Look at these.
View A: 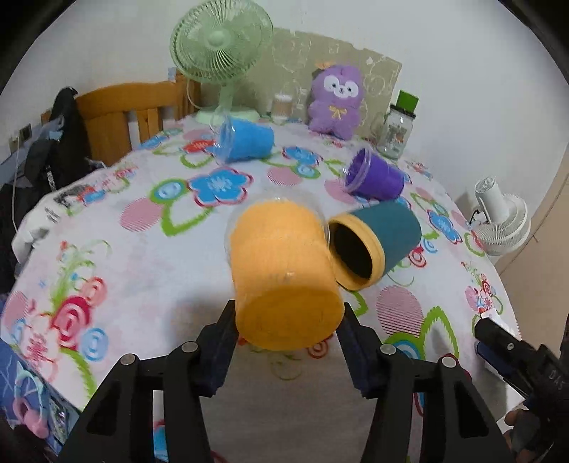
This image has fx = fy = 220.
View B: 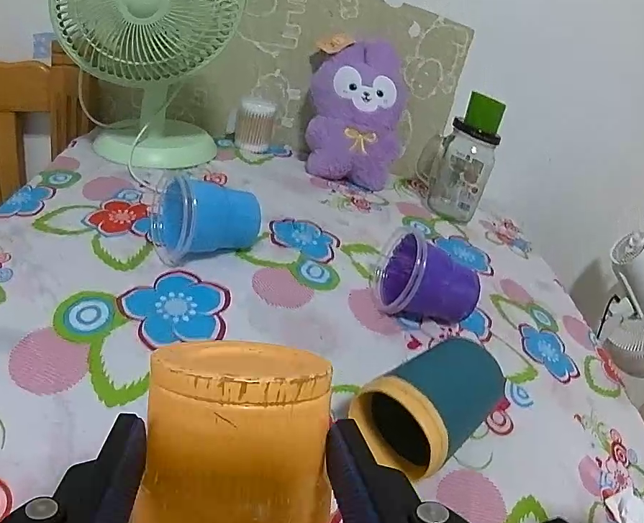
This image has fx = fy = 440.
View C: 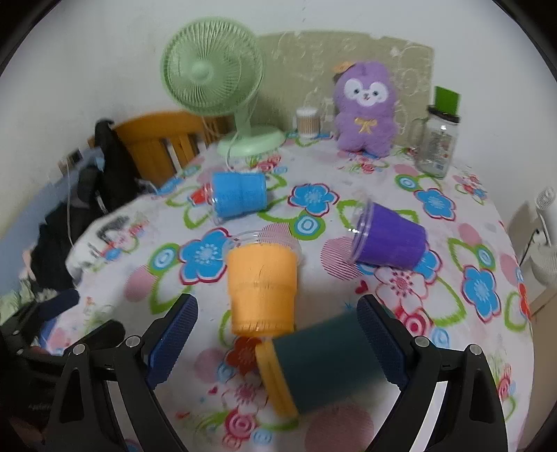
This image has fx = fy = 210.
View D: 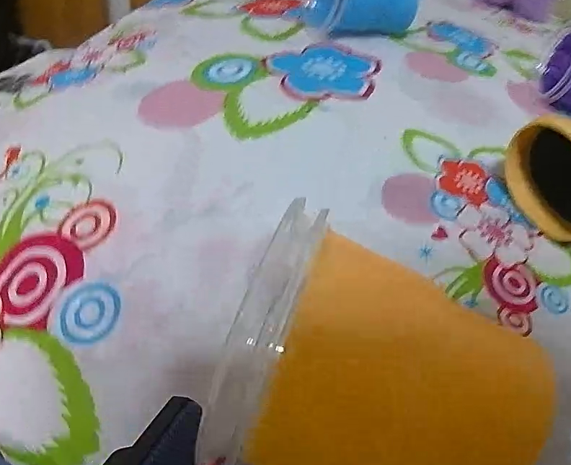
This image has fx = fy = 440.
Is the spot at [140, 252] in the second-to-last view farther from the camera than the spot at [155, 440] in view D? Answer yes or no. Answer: Yes.
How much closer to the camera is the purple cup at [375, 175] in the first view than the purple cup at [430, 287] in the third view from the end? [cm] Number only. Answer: 9.3
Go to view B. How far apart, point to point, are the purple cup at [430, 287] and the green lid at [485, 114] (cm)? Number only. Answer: 33.1
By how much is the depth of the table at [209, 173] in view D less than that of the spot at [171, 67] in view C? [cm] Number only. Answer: 6.0
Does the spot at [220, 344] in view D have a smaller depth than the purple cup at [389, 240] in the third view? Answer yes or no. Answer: Yes.
